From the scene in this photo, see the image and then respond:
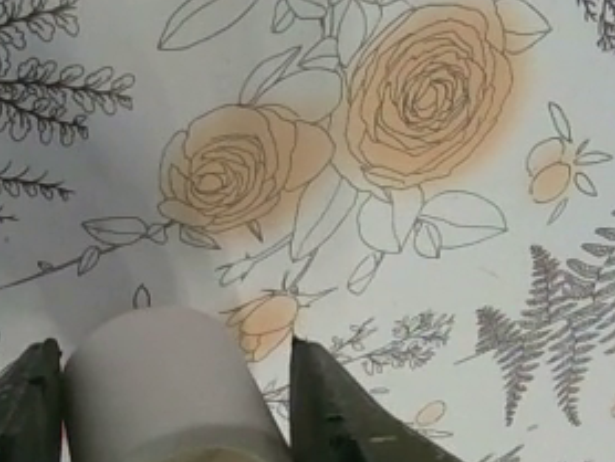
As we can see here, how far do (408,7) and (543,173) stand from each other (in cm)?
5.8

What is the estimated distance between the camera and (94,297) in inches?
6.24

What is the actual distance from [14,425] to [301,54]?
0.263 feet

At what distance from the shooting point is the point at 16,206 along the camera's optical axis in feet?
0.464

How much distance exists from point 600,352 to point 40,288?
0.520ft

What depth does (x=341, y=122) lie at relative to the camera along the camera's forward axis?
164mm

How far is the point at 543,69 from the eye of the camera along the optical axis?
180 millimetres

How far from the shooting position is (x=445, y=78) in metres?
0.170

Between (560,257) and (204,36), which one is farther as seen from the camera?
(560,257)

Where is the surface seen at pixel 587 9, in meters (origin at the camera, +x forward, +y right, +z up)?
(0.178, 0.054, 0.043)

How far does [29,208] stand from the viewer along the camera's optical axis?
5.62 inches

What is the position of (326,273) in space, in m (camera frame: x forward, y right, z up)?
(0.183, 0.003, -0.009)

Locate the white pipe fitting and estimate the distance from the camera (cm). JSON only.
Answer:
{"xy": [180, 454], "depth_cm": 12.6}

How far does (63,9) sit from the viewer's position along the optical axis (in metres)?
0.128

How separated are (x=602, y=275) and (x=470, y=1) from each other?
94mm

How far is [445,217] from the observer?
0.624 feet

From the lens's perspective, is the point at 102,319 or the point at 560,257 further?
the point at 560,257

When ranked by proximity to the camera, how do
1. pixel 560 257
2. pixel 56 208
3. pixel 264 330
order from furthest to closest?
pixel 560 257, pixel 264 330, pixel 56 208
